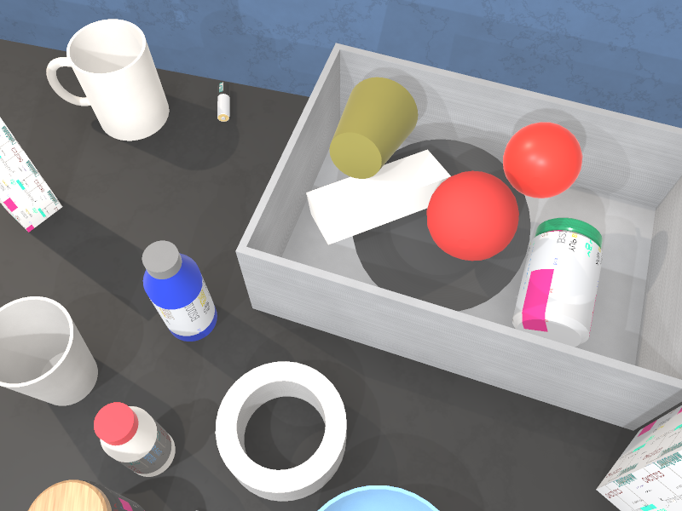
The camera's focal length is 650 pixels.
Estimate how far from the lens the cup at (x=40, y=348) is.
607mm

How far does the battery at (x=223, y=101) lie from the point of view of this shot?
768mm

Tell me whether the spot at (x=646, y=57) is closer to the camera than the spot at (x=663, y=267). Return a boolean.
False

Of the jar at (x=560, y=281) and the spot at (x=411, y=137), which is a longer way from the camera?
The spot at (x=411, y=137)

From this vantage point, how far off is the block at (x=376, y=197)?
588mm

